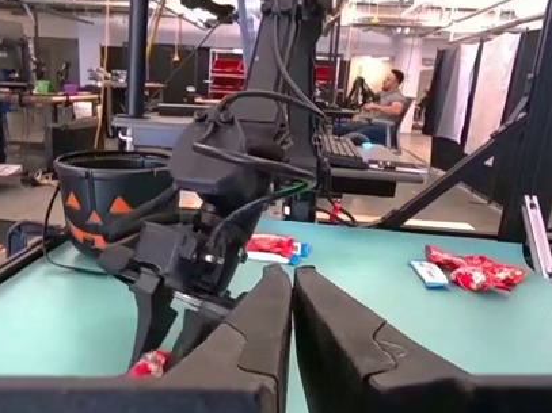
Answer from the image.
Operator: Which has the larger distance to the camera, pixel [479, 71] or pixel [290, 383]?
Robot: My answer is pixel [479, 71].
Operator: Okay, pixel [461, 88] versus pixel [529, 358]: which one's closer to the camera?
Robot: Should be pixel [529, 358].
Operator: Say the depth of pixel [7, 50]. Measure in meters. Roughly is fine.
Robot: Estimated at 3.6 m.
Operator: How far off is pixel [423, 115] from whoever took this picture in meters? Roughly is fine.
Robot: The depth is 4.3 m.
